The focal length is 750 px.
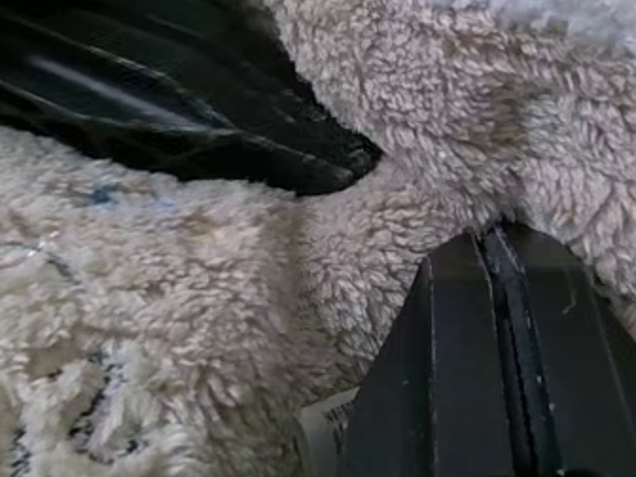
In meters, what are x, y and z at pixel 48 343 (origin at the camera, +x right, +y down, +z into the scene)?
(-0.028, 0.011, 0.084)

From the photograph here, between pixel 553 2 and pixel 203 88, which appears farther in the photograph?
pixel 203 88

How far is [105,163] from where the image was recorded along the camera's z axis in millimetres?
109

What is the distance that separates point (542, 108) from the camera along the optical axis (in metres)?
0.084

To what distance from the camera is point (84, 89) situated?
115 mm

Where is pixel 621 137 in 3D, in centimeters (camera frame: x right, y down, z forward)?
(3.4, -1.1, 7.9)

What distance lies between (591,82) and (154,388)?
57mm

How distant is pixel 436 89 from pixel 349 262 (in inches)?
0.95

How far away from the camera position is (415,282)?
84mm

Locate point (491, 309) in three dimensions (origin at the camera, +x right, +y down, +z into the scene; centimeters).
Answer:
(1.8, 0.7, 7.7)

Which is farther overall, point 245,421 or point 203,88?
point 203,88

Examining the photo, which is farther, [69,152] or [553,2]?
[69,152]

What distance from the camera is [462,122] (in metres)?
0.088

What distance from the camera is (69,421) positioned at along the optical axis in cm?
7.7

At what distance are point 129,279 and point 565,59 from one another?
0.182ft

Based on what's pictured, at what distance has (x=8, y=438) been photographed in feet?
0.251

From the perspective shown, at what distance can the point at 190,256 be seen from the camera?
0.093 meters

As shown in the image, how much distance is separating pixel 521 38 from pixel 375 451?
4.7 centimetres

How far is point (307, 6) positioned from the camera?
0.318ft

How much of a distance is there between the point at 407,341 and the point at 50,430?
0.035 metres
